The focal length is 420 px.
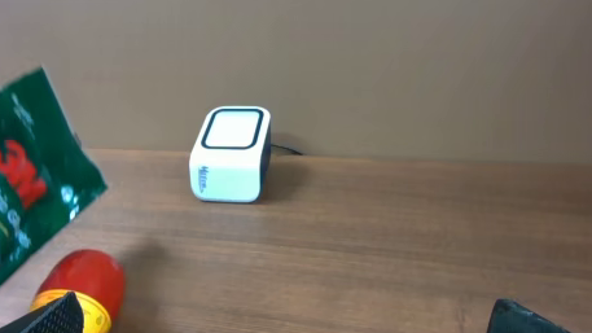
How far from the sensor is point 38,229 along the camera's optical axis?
0.35 metres

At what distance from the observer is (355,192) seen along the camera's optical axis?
0.54 meters

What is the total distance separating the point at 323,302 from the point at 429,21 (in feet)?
1.25

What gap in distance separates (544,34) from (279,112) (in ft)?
1.18

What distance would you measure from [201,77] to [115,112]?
0.17 metres

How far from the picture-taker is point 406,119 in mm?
602

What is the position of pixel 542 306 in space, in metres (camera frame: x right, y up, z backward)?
(0.203, -0.116, -0.350)

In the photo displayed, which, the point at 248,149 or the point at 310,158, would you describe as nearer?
the point at 248,149

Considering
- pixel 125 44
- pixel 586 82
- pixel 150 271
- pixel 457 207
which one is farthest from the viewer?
pixel 125 44

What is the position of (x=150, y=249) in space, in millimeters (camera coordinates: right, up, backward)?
(-153, -88, -440)

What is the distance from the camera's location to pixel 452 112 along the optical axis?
0.59 metres

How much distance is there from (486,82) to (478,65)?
0.085 feet

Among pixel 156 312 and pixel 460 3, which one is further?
pixel 460 3

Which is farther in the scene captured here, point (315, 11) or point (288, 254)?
point (315, 11)

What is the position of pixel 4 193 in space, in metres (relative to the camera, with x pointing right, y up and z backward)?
(-0.229, -0.021, -0.321)

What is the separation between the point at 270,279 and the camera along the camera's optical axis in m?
0.39

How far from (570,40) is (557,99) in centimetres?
7.5

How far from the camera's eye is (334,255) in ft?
1.38

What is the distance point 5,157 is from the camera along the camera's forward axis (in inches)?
12.70

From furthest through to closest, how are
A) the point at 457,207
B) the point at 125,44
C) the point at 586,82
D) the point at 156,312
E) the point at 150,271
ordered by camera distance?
the point at 125,44, the point at 586,82, the point at 457,207, the point at 150,271, the point at 156,312

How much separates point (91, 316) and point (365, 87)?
44.2cm

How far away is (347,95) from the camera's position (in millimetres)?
601

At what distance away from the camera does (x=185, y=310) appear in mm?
357
